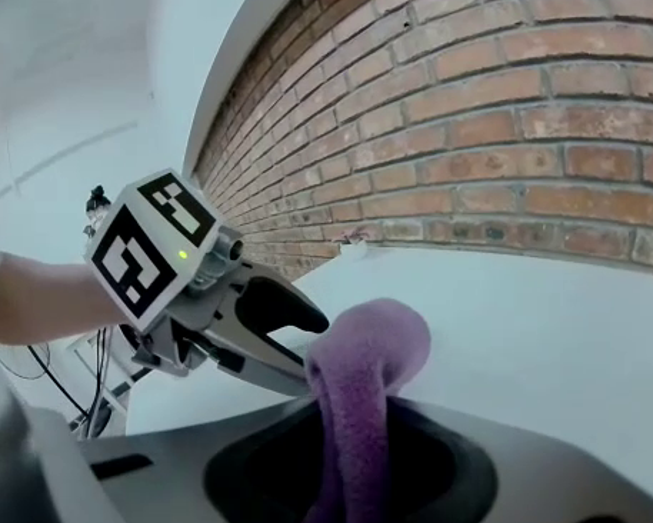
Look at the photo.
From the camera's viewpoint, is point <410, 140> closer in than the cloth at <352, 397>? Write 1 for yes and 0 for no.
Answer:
0
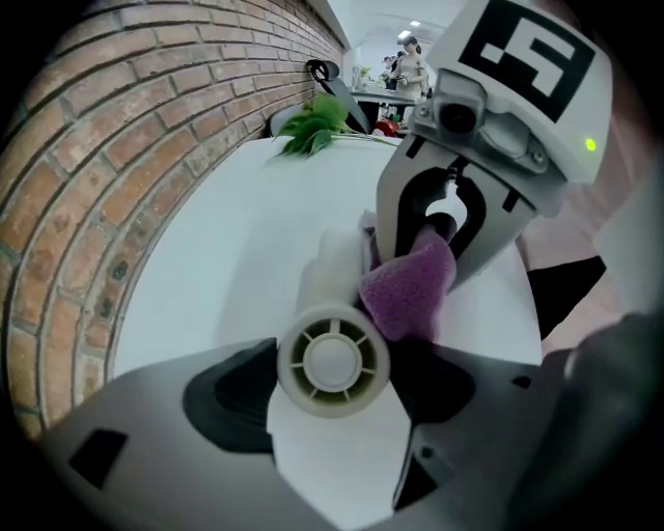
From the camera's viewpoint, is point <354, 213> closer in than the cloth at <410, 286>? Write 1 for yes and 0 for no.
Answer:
0
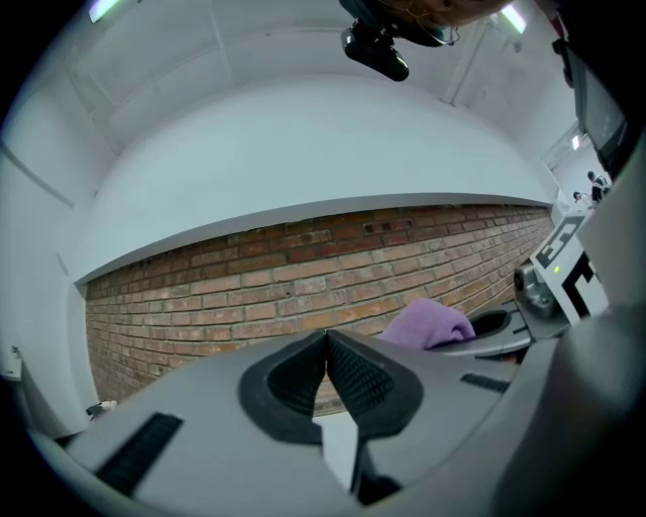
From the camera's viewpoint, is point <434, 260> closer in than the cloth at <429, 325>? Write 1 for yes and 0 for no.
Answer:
0
